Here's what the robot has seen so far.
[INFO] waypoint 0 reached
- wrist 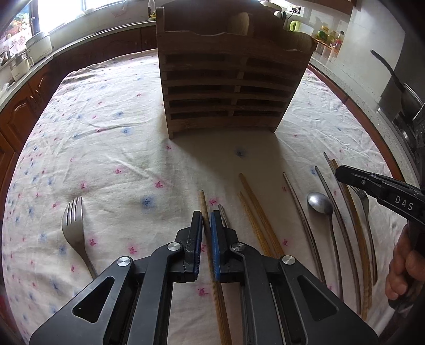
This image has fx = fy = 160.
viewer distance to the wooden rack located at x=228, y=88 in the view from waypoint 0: 13.8 cm
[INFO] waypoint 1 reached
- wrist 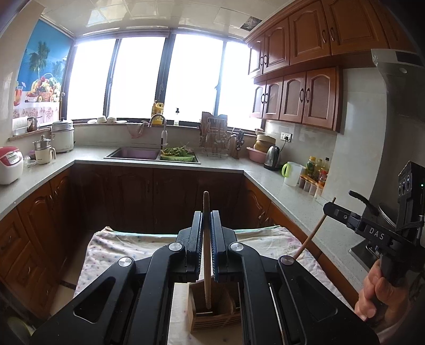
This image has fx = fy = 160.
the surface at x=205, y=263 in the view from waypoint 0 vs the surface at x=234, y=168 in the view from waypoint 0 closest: the surface at x=205, y=263 in the view from waypoint 0
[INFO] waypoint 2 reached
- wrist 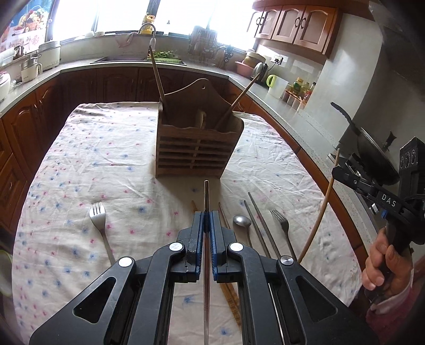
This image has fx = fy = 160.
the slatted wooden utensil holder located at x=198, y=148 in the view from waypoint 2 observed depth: 29.0 cm
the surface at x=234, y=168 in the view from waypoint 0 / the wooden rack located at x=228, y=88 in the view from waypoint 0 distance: 8.0 cm
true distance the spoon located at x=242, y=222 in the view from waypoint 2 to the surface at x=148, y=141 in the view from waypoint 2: 28.4 cm
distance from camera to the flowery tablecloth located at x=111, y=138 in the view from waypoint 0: 17.3 cm
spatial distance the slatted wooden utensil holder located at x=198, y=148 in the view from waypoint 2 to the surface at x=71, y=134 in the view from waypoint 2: 36.5 cm
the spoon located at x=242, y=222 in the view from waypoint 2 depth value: 28.5 cm
